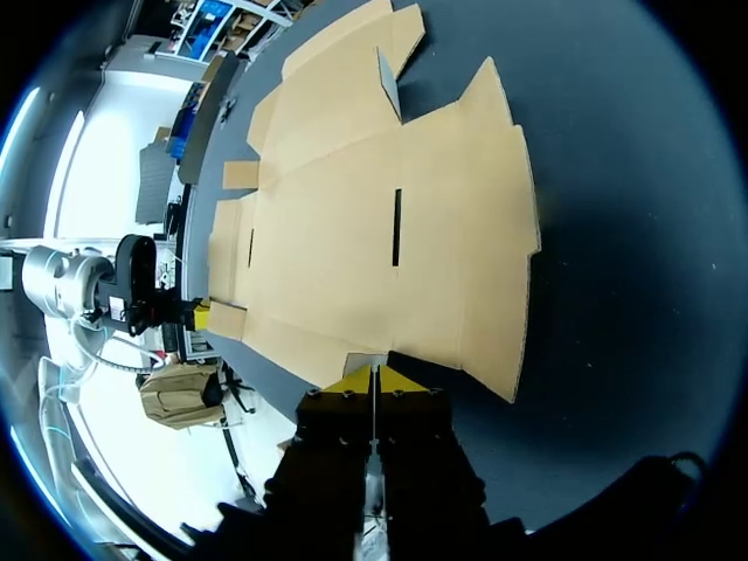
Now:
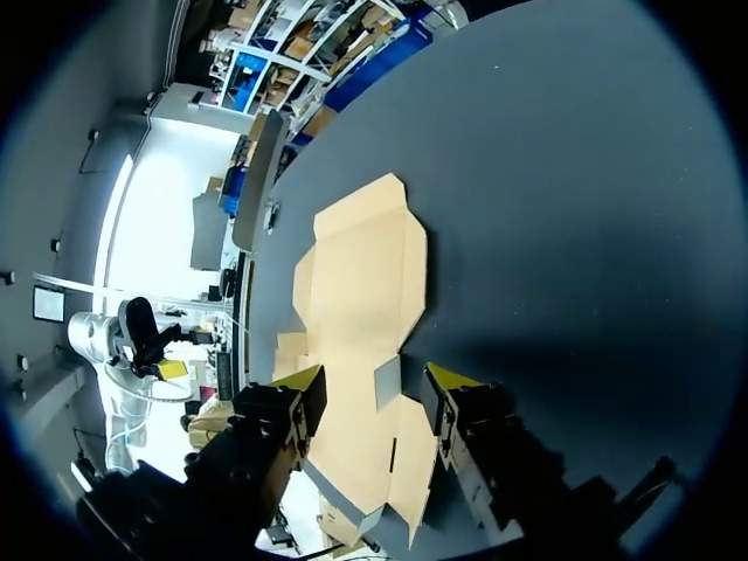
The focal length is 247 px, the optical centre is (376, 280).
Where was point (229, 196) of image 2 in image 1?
[178, 138]
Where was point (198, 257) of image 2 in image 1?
[143, 210]
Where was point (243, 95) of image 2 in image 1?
[201, 42]
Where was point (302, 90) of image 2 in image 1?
[262, 36]
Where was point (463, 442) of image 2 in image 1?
on the gripper
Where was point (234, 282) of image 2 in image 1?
[178, 216]
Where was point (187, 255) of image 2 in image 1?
[132, 210]
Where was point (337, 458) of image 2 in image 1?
[289, 311]
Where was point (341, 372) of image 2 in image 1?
[303, 165]
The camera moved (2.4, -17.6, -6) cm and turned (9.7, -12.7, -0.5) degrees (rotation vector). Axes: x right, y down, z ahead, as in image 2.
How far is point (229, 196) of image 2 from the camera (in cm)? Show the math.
Same point in image 1: (178, 138)
Lens distortion: too large to triangulate
Depth by eye ≈ 179.2 cm
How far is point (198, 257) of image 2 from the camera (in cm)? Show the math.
Same point in image 1: (143, 210)
Lens distortion: too large to triangulate
Depth by eye ≈ 243.6 cm
